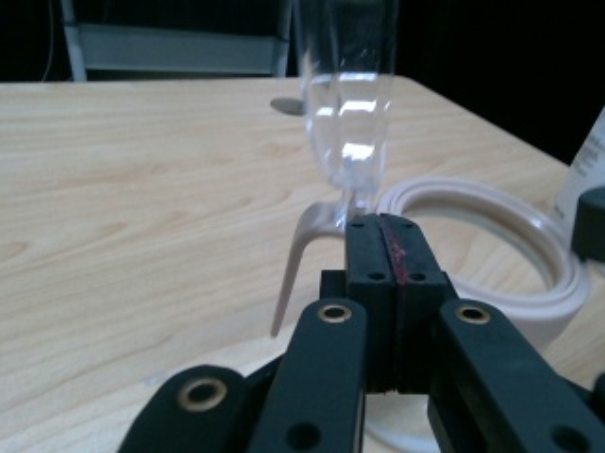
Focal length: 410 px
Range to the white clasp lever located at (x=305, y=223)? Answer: Along the camera's viewing axis, the white clasp lever located at (x=305, y=223) is 14.5 cm out.
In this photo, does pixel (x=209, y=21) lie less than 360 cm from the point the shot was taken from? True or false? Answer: true
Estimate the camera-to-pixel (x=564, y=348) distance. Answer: The estimated depth of pixel (x=564, y=348) from the camera is 22.9 cm.
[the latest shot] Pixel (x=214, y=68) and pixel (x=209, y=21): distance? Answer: Taking depth into account, pixel (x=214, y=68) and pixel (x=209, y=21) are 16.5 cm apart.
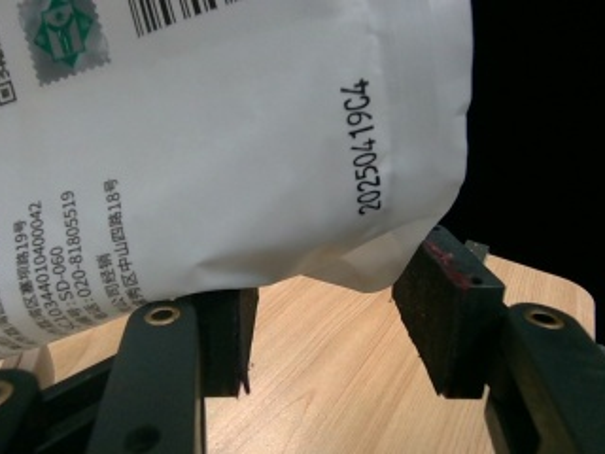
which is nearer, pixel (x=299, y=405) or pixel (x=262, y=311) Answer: Comparing pixel (x=299, y=405) with pixel (x=262, y=311), the nearer to the camera is pixel (x=299, y=405).
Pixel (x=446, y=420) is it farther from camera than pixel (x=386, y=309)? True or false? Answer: false
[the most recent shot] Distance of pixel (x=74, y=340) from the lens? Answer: The camera is separated from pixel (x=74, y=340) by 24.0 cm.
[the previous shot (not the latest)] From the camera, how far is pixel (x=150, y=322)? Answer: Pixel (x=150, y=322) appears at a camera distance of 20.9 cm.
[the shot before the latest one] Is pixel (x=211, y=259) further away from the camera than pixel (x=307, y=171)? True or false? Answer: false
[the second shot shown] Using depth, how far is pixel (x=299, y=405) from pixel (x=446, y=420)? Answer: A straight line from pixel (x=299, y=405) to pixel (x=446, y=420) would be 7.7 cm long.
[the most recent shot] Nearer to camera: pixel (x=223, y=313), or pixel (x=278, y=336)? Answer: When pixel (x=223, y=313) and pixel (x=278, y=336) are compared by distance to the camera, the closer is pixel (x=223, y=313).
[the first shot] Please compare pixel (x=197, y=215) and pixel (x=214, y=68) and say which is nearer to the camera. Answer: Looking at pixel (x=197, y=215) and pixel (x=214, y=68), the camera sits closer to pixel (x=197, y=215).
